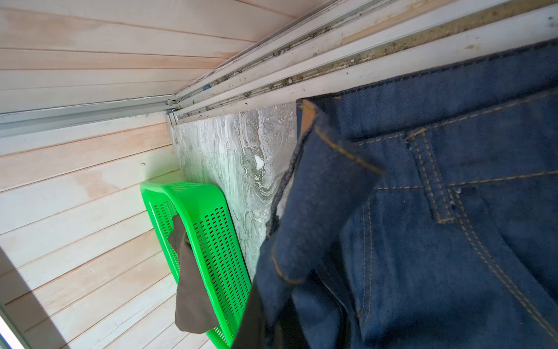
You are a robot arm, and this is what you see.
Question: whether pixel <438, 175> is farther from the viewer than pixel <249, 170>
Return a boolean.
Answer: False

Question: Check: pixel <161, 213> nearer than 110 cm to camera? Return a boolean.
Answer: True

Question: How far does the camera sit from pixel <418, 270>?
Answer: 11.9 cm

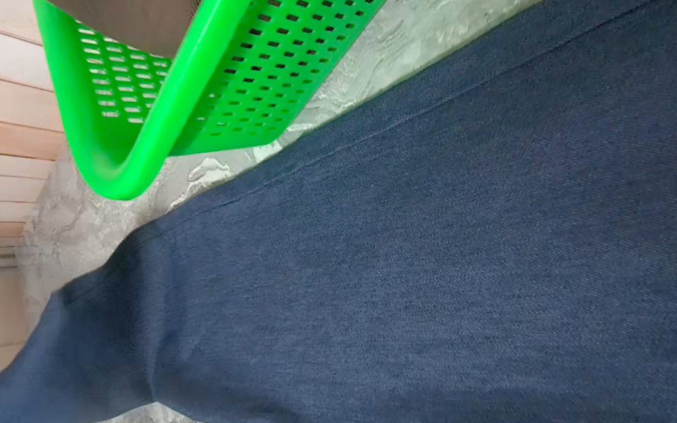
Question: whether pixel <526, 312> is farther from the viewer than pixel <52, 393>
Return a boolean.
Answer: False

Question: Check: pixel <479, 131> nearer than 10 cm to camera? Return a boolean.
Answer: False

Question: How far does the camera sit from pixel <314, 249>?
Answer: 25.8 cm

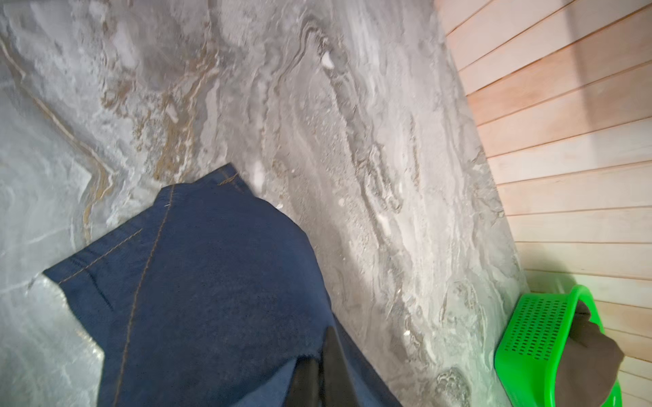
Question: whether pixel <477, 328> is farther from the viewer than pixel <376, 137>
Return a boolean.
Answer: True

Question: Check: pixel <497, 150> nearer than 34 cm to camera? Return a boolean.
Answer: False

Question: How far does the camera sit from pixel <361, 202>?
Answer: 32.2 cm

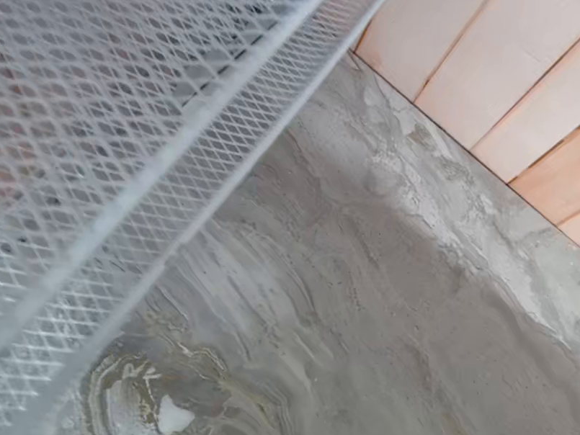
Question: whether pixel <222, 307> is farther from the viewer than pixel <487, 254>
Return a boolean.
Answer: False

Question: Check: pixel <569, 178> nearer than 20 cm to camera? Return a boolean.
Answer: False

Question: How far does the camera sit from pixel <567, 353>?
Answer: 37.4 cm

